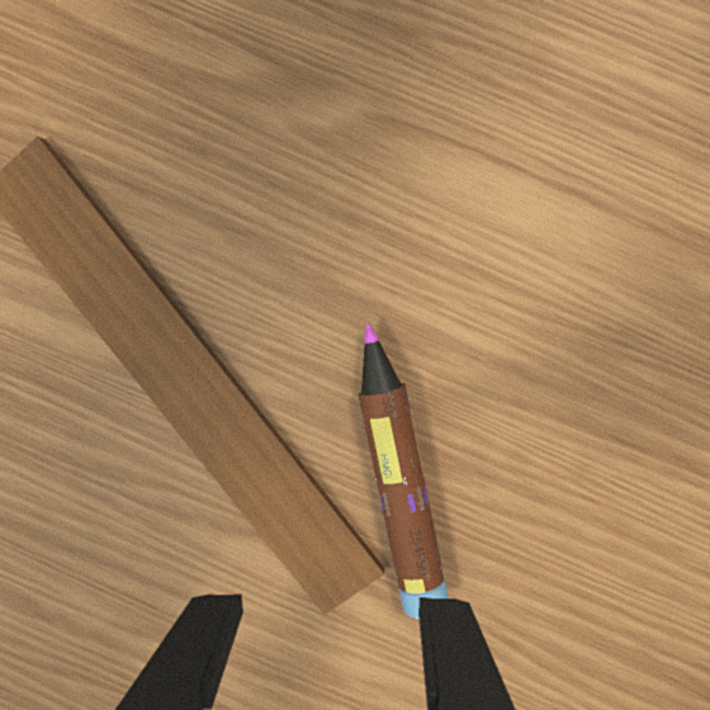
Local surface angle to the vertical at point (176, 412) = 90°
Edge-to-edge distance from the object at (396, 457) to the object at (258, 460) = 5 mm
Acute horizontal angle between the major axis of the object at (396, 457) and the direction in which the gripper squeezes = 78°
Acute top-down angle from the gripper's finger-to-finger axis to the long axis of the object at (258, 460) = 53°
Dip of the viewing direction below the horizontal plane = 81°
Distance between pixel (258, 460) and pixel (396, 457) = 49 mm
